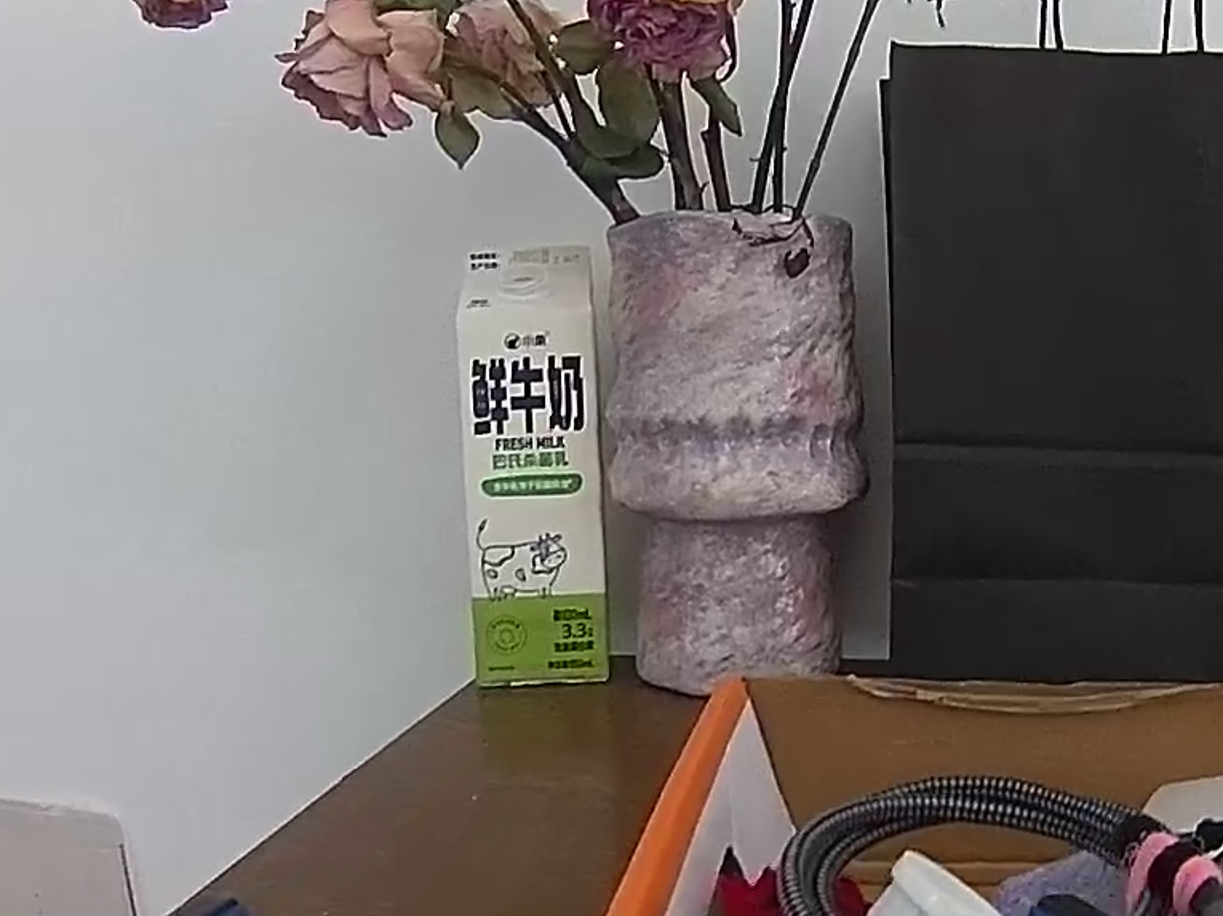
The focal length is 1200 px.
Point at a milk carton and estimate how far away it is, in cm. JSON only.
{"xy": [534, 467], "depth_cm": 62.2}
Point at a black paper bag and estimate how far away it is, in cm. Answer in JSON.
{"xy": [1137, 358], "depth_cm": 52.5}
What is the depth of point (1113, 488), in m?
0.538
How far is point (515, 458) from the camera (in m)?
0.621
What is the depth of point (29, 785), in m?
0.885
